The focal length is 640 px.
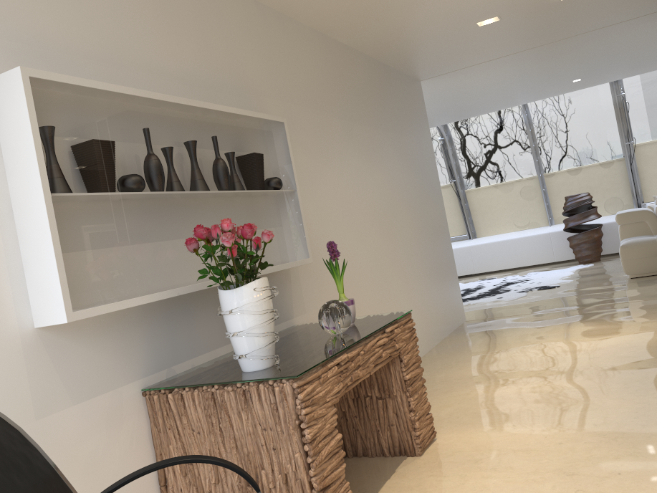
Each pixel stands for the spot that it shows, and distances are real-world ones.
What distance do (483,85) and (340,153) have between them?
425 cm

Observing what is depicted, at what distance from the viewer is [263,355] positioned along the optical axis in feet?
8.67

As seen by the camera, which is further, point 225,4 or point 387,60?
point 387,60

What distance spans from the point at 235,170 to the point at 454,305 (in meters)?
4.46

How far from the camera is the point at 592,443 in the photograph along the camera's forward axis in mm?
3163

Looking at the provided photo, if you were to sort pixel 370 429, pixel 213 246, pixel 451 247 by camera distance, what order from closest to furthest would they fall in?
pixel 213 246 < pixel 370 429 < pixel 451 247

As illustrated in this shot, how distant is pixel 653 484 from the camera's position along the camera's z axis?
2.61 meters

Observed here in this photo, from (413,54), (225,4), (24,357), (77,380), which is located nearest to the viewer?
(24,357)

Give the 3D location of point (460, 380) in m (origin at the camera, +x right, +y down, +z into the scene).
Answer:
(1.01, 1.02, 4.86)

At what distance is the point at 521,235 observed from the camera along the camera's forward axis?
40.2ft

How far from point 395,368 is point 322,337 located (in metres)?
0.49

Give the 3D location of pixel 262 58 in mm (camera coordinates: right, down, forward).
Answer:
(-435, -1240, 4173)

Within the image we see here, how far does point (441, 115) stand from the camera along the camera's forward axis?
10332mm

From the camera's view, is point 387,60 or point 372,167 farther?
point 387,60

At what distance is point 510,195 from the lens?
41.0 feet

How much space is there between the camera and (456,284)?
7441 mm

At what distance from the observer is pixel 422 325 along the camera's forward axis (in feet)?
20.1

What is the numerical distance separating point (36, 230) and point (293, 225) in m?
1.76

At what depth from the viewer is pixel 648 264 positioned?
324 inches

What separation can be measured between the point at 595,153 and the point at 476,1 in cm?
765

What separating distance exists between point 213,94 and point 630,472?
9.24 feet

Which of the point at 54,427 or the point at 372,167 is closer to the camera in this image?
the point at 54,427

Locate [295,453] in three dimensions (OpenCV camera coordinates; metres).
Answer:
(-0.13, 0.78, 2.42)
